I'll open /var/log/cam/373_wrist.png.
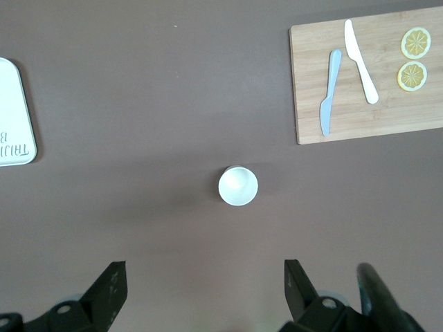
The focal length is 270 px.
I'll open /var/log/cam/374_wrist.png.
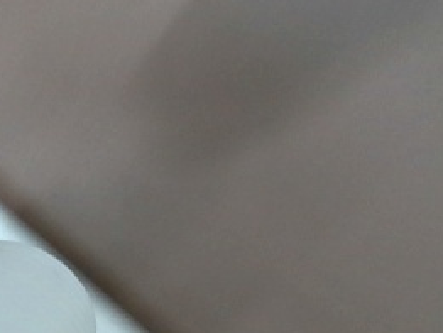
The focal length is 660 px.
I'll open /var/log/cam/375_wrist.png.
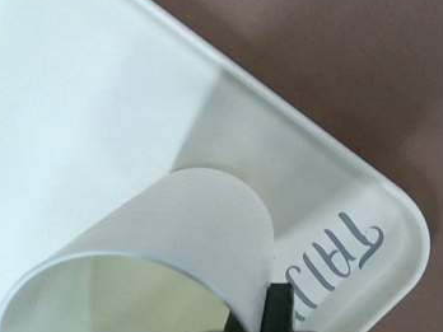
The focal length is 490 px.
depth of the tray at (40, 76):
21.8 cm
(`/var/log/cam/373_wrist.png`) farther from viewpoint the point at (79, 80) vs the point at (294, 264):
The point at (79, 80)
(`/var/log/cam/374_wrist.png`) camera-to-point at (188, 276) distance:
32.0 cm
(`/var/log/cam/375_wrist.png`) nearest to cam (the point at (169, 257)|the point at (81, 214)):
The point at (169, 257)
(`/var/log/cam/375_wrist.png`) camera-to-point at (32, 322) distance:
16.5 cm
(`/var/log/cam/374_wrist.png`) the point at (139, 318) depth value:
32.6 cm
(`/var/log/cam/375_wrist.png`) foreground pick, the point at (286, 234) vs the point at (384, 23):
The point at (384, 23)
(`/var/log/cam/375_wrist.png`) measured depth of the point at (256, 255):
16.9 cm
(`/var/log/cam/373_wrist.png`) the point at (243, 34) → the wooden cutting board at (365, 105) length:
29.5 cm
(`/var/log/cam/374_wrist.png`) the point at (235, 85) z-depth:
29.6 cm
